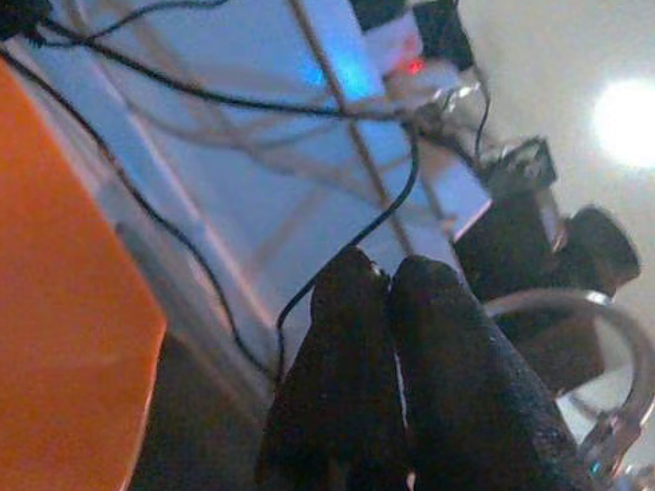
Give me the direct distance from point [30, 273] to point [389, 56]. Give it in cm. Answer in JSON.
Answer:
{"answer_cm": 36.3}
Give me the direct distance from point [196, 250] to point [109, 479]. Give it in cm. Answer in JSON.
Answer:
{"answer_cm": 34.2}
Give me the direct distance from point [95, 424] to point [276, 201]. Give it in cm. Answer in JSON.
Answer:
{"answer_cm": 33.9}
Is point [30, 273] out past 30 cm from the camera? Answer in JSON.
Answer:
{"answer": false}
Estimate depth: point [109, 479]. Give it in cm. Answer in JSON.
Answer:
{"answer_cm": 16.4}
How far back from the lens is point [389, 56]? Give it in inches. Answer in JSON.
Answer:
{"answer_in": 18.6}
